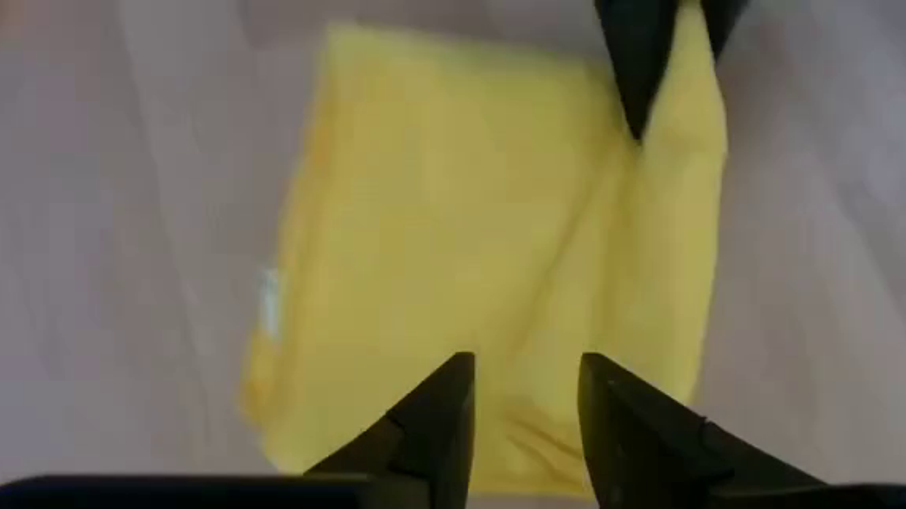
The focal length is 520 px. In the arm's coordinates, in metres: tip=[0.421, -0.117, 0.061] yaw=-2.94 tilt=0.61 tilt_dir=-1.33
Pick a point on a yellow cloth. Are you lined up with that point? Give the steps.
Yellow cloth: at (500, 235)
Spot straight below the gripper: (524, 396)
Offset right in the picture ≈ -0.006 m
Offset up in the picture ≈ 0.054 m
Picture right, in the arm's axes = (cos(yaw), sin(yaw)) = (cos(-2.94), sin(-2.94)) = (-0.980, -0.200)
Picture up, in the arm's axes = (-sin(yaw), cos(yaw)) = (0.200, -0.980)
Move = offset right × picture right + offset up × picture up = -0.006 × (-0.980, -0.200) + 0.054 × (0.200, -0.980) = (0.017, -0.052) m
New position = tip + move = (0.421, -0.117) + (0.017, -0.052) = (0.438, -0.169) m
Distance to move = √(0.017² + (-0.052)²) = 0.055 m
Lined up (within 0.02 m)? 0.055 ≥ 0.02, so no
